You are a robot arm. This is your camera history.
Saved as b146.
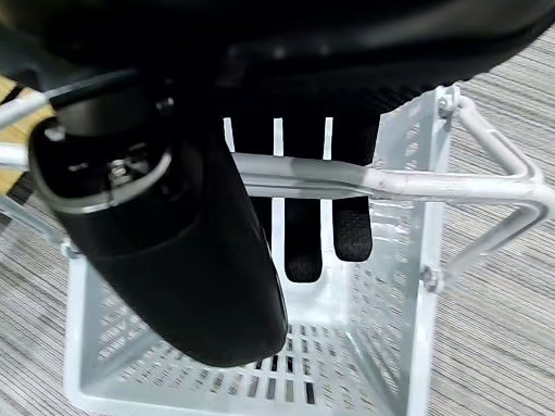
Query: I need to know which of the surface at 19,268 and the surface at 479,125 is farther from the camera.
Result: surface at 19,268
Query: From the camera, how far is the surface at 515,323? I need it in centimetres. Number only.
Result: 54.4
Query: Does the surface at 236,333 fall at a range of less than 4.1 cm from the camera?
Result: No.
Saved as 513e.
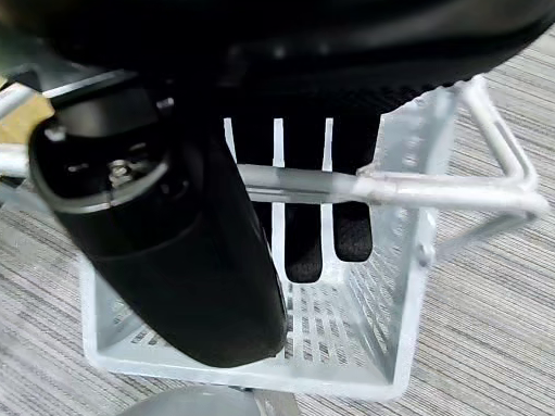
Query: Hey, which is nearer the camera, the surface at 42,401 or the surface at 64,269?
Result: surface at 42,401
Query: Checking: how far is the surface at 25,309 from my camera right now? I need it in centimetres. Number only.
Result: 66.4
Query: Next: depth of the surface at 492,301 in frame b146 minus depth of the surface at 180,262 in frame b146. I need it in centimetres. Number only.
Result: 50.2
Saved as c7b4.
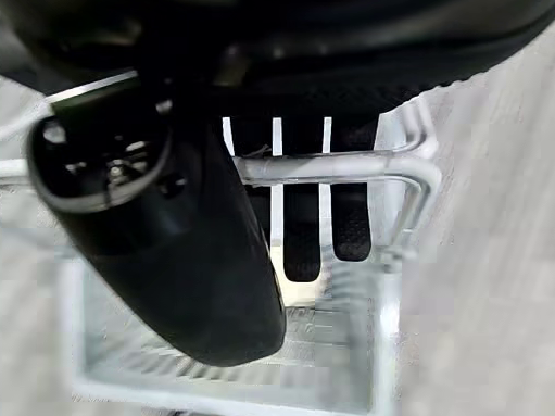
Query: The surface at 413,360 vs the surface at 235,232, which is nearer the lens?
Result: surface at 235,232
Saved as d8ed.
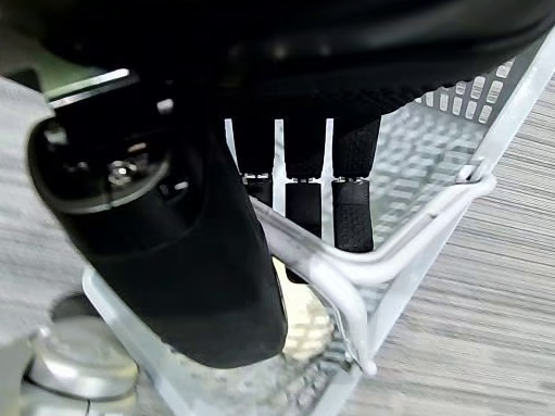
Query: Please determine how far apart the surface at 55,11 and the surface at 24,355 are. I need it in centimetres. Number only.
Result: 25.0
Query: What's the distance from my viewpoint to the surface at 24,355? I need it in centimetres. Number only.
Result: 21.2
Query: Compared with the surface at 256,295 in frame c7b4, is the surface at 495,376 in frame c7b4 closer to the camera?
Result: No.
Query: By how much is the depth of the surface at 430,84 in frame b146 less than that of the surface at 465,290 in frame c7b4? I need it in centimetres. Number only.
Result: 54.7
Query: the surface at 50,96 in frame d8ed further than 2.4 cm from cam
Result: Yes.
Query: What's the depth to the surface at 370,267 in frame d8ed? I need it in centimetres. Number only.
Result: 12.7
